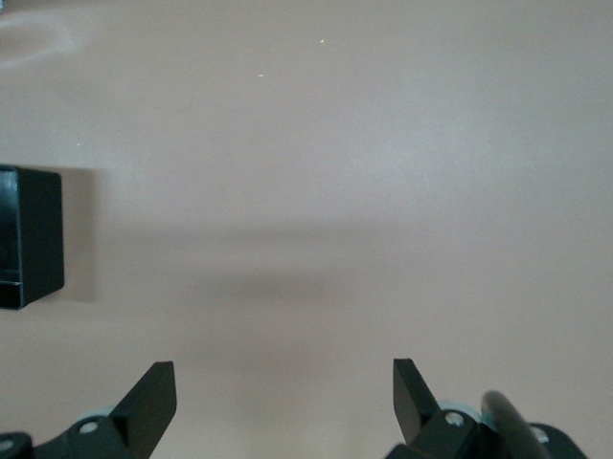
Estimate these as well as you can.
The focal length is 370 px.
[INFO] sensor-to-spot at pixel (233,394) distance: 69.4 cm
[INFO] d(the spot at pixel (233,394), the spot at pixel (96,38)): 68.9 cm
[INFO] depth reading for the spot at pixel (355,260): 63.3 cm
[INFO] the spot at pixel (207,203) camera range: 65.5 cm
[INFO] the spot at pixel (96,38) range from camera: 64.6 cm
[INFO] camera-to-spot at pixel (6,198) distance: 67.1 cm
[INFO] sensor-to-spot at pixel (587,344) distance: 59.9 cm
